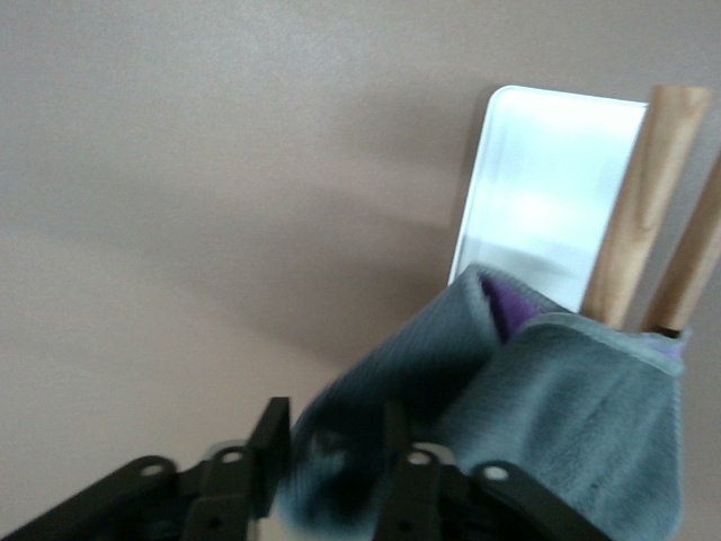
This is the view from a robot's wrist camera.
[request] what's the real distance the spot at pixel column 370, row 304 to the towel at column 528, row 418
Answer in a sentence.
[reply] Going straight from the spot at pixel column 370, row 304 to the towel at column 528, row 418 covers 0.167 m.
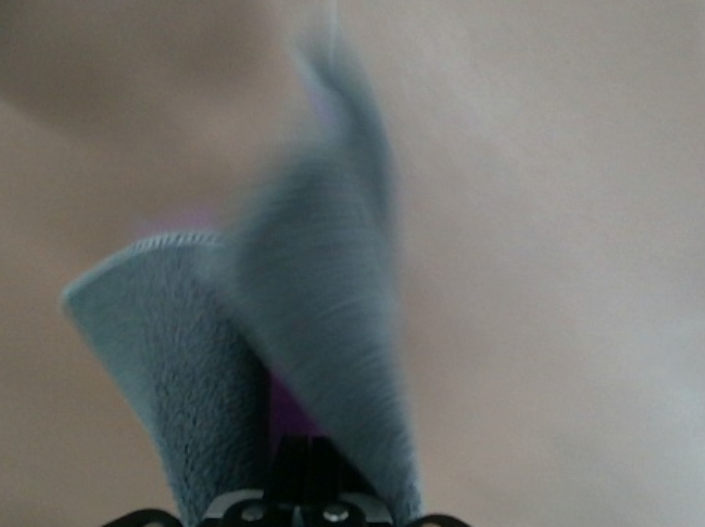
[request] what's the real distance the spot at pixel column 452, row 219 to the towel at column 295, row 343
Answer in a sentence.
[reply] Going straight from the spot at pixel column 452, row 219 to the towel at column 295, row 343 covers 0.303 m.
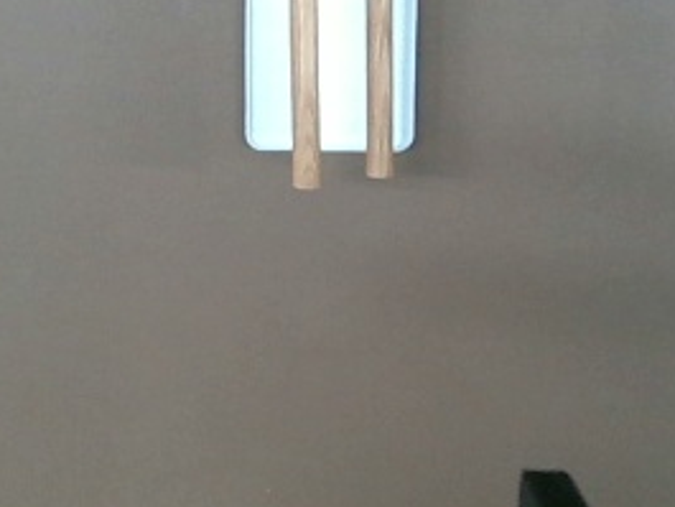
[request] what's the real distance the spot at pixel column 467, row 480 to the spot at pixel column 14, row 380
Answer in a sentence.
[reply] Going straight from the spot at pixel column 467, row 480 to the spot at pixel column 14, row 380 covers 0.312 m.
